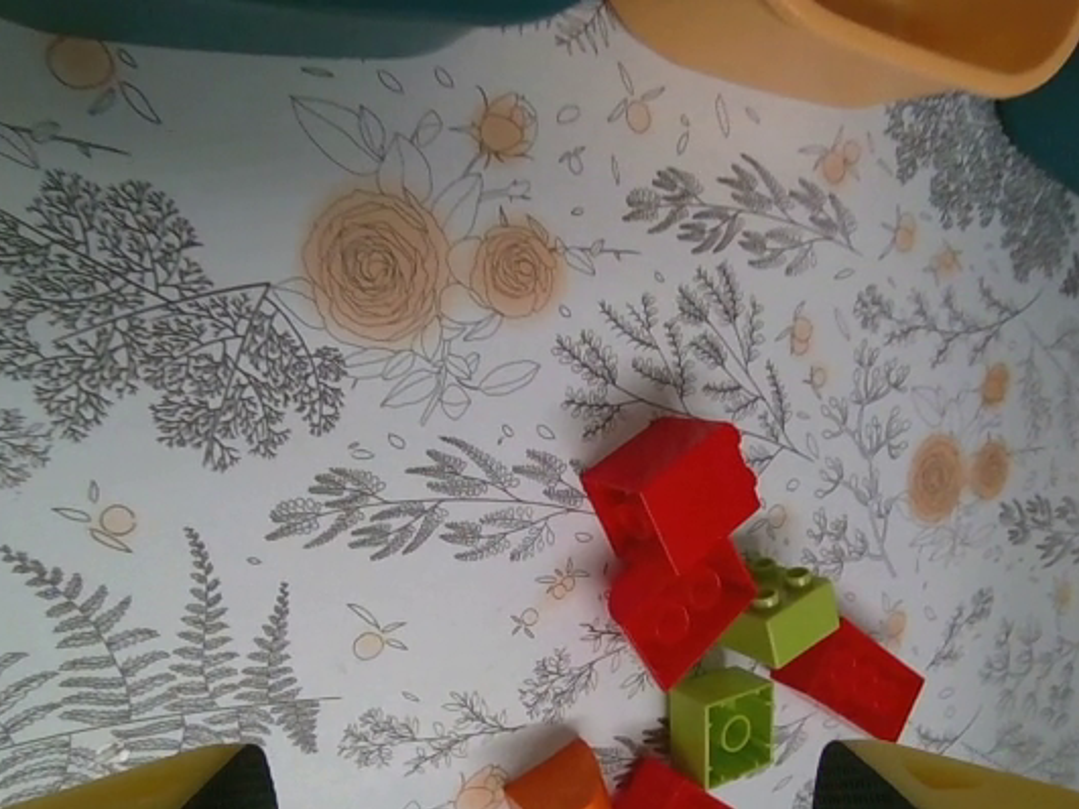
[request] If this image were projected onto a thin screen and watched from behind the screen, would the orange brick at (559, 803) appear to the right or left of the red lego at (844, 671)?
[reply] right
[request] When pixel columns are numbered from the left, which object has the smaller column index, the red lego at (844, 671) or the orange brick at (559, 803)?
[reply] the orange brick
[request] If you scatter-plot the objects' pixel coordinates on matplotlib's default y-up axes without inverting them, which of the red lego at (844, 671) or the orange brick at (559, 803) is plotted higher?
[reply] the orange brick
